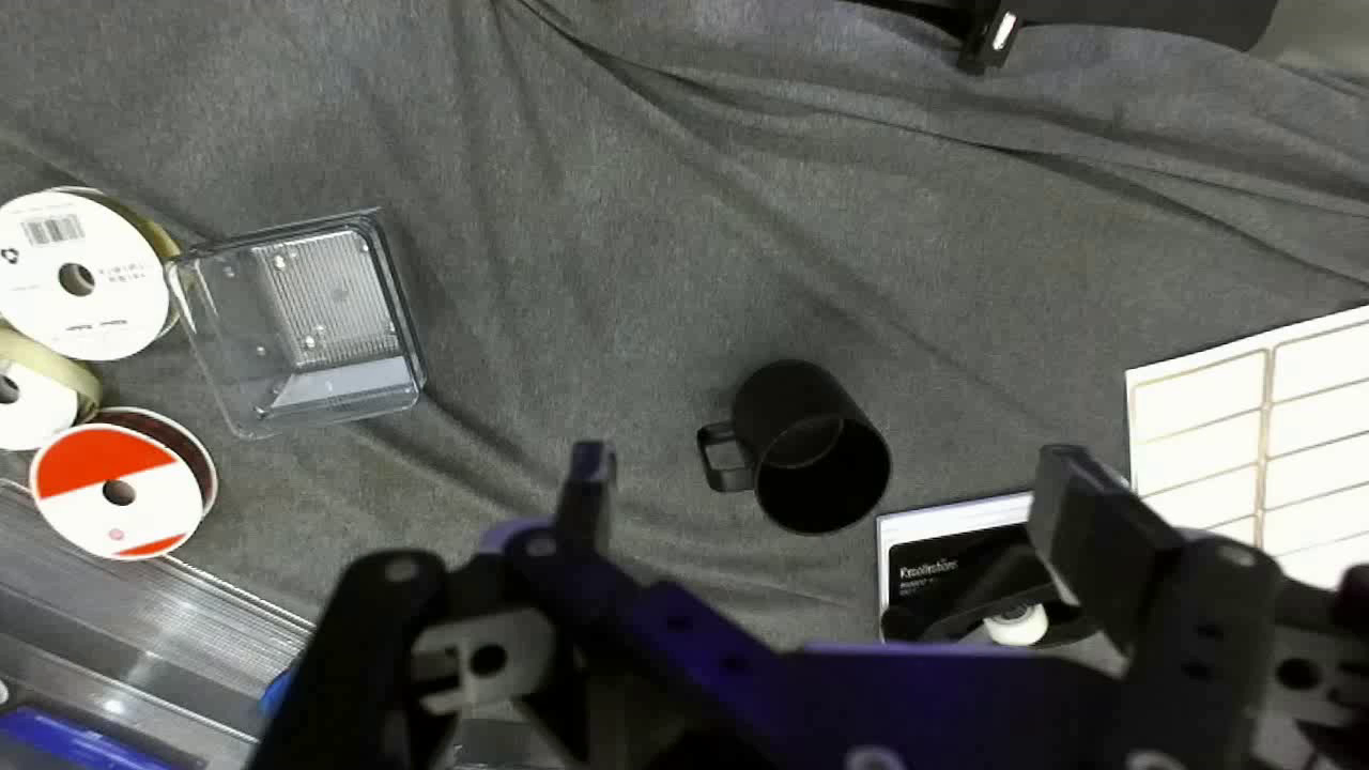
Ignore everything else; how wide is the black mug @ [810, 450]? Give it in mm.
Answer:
I'd put it at 114 millimeters.
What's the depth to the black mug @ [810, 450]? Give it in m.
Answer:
The black mug @ [810, 450] sits about 0.528 meters away.
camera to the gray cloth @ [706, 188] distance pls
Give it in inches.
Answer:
Looks like 19.1 inches.
